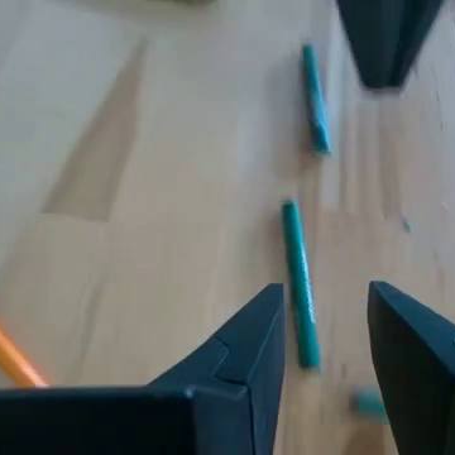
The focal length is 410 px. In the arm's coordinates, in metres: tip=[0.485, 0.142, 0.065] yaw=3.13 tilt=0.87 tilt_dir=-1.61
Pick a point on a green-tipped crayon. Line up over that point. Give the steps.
Green-tipped crayon: pixel (293, 226)
Where the gripper would land: (310, 350)
Gap right in the picture ~ -0.006 m
Gap up in the picture ~ 0.053 m
Picture right, in the arm's axes = (cos(yaw), sin(yaw)) = (cos(3.13), sin(3.13)) = (-1.000, 0.012)
Picture up, in the arm's axes = (-sin(yaw), cos(yaw)) = (-0.012, -1.000)
Move = gap right * picture right + gap up * picture up = -0.006 * (-1.000, 0.012) + 0.053 * (-0.012, -1.000) = (0.005, -0.053) m
Goal = tip + move = (0.485, 0.142) + (0.005, -0.053) = (0.490, 0.089) m
Distance to move = sqrt(0.005**2 + (-0.053)**2) = 0.053 m
Lined up already (within 0.02 m)? 0.053 >= 0.02, so no
